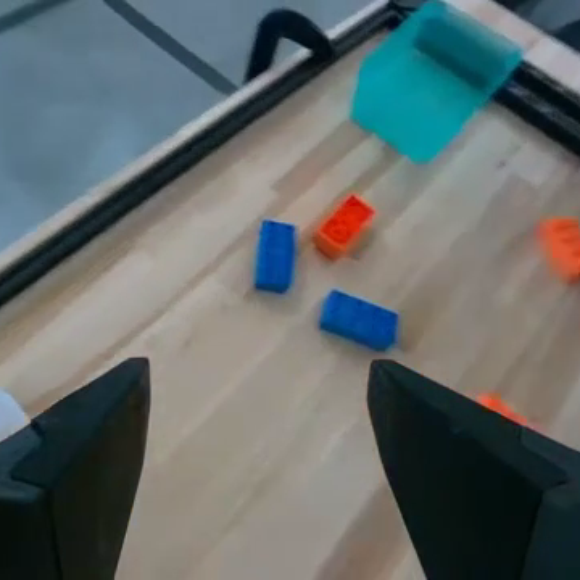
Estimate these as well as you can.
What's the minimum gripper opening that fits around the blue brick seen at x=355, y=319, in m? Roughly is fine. Around 0.04 m
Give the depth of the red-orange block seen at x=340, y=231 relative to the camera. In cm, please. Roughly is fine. Around 49 cm
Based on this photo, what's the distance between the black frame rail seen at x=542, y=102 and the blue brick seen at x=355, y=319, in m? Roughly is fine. Around 0.41 m
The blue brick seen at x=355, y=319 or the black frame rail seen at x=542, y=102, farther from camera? The black frame rail
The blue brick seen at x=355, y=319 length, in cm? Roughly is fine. Around 7 cm
